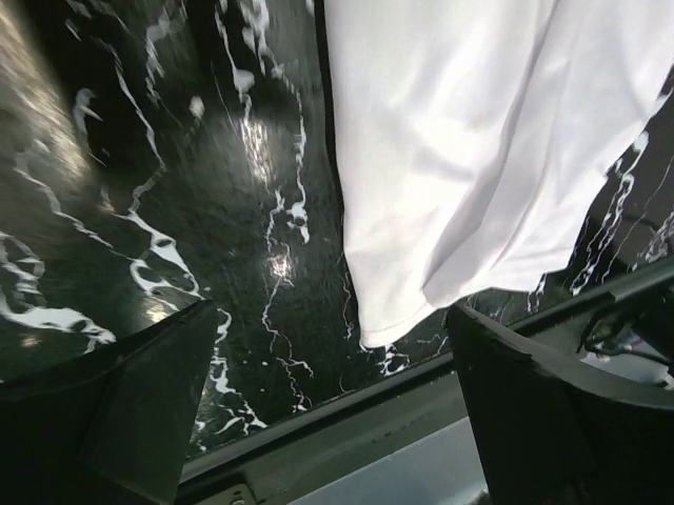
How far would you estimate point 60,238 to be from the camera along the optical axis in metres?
0.17

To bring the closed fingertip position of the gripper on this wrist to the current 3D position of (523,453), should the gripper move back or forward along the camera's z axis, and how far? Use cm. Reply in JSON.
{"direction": "back", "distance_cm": 6.0}

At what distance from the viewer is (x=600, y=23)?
21.0 cm

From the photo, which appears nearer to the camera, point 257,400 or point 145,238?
point 145,238

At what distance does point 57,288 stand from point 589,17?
287 mm

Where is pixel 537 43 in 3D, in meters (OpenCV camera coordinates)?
(0.100, -0.107, 0.204)

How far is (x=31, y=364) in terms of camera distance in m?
0.20

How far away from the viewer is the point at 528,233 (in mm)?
239

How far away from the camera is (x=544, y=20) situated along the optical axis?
0.649 feet

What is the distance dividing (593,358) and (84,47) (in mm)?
642

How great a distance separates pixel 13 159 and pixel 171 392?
108 millimetres

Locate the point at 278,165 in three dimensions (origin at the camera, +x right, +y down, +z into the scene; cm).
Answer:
(-2.8, -4.2, 19.1)

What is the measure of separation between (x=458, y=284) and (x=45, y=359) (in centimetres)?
23.0

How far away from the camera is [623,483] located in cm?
6.1

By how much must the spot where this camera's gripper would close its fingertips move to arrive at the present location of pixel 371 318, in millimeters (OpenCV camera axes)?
(23, 21, 119)

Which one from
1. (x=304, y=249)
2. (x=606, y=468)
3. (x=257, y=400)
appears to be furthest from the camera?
(x=257, y=400)

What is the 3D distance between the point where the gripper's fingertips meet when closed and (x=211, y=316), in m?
0.04

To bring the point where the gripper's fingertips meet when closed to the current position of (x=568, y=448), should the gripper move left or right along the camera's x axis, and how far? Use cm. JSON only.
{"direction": "right", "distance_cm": 4.3}

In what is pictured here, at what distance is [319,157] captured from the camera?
198 mm

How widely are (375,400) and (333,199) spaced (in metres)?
0.23

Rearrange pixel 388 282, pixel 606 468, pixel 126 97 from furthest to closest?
pixel 388 282, pixel 126 97, pixel 606 468

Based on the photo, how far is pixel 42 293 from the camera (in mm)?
182

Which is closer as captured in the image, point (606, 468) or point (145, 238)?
point (606, 468)

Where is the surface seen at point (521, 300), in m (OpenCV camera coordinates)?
(0.169, 0.041, 0.378)

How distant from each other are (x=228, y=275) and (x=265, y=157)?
69 mm

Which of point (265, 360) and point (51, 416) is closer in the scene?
point (51, 416)

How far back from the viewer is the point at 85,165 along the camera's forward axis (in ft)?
0.52
